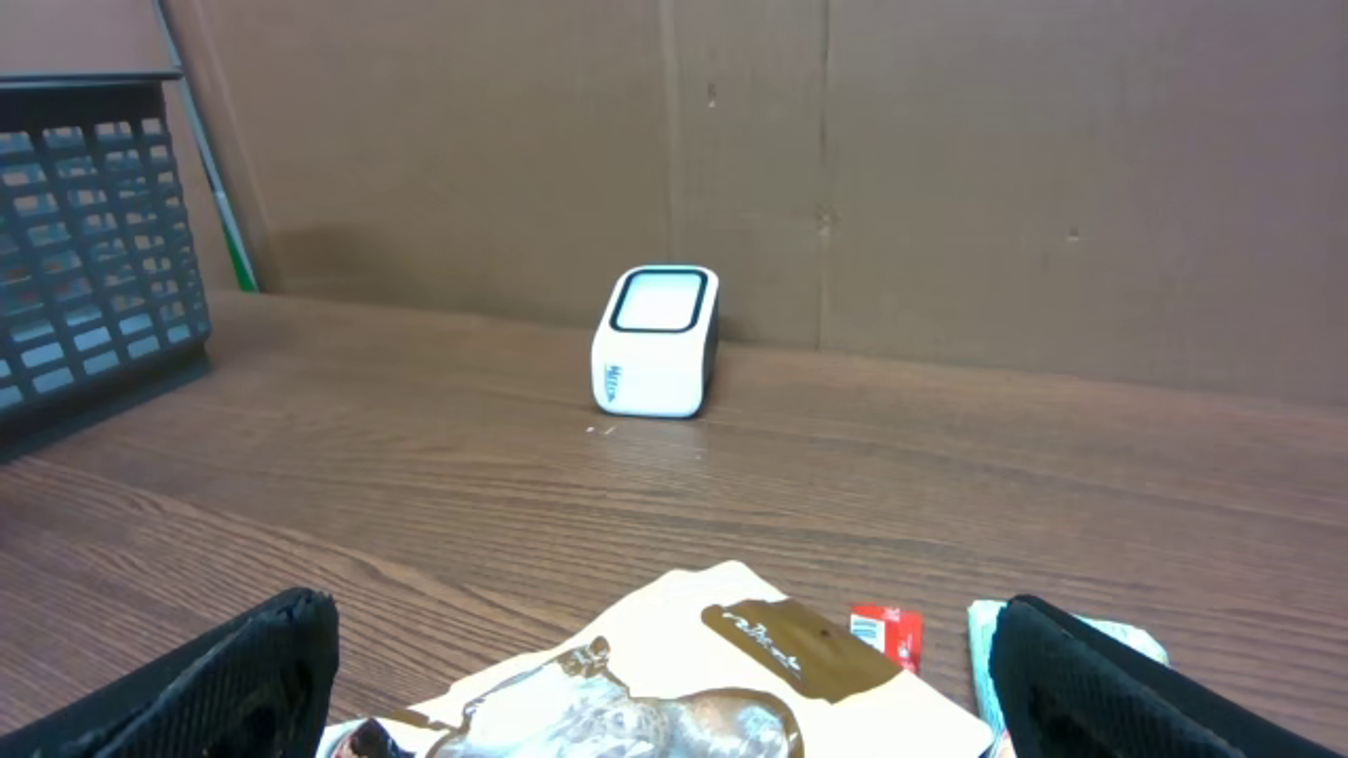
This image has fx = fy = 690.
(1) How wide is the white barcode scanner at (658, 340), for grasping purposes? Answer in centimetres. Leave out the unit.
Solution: 9.6
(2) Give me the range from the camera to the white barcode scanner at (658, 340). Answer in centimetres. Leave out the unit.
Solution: 53.1
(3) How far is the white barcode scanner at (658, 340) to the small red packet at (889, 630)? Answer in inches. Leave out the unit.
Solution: 11.0
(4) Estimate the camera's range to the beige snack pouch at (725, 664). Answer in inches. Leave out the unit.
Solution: 11.2
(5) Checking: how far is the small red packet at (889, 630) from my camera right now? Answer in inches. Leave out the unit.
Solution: 12.8
